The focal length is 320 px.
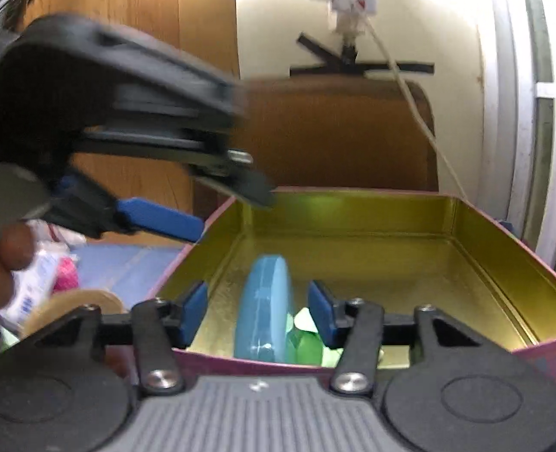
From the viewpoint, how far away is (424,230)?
0.402 m

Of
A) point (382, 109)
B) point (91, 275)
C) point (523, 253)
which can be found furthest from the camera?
point (382, 109)

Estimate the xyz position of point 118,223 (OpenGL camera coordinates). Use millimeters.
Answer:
(-98, 1, -179)

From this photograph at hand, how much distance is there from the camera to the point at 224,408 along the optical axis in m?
0.050

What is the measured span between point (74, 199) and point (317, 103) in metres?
0.350

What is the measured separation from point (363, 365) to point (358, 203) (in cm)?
36.3

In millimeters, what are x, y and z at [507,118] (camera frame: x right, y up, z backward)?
(371, 164, -390)

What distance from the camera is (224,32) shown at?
1.328 ft

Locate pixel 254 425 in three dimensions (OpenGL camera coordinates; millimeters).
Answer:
(-4, -34, -46)

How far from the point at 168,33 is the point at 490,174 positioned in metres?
0.567

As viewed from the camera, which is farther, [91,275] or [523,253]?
[91,275]

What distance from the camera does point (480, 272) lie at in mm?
294

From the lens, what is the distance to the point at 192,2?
0.385 metres

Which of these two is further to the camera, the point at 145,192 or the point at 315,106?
the point at 145,192

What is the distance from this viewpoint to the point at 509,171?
42.0 centimetres

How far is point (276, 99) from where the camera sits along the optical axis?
0.420m

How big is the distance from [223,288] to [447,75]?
1.501 ft

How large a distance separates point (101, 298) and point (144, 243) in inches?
10.40

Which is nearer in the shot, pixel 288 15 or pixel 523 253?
pixel 523 253

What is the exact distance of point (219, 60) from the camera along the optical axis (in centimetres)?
42.2

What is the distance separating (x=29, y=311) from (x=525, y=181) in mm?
665

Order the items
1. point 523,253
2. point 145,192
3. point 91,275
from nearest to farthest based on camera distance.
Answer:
point 523,253, point 91,275, point 145,192

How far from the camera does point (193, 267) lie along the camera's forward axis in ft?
0.893
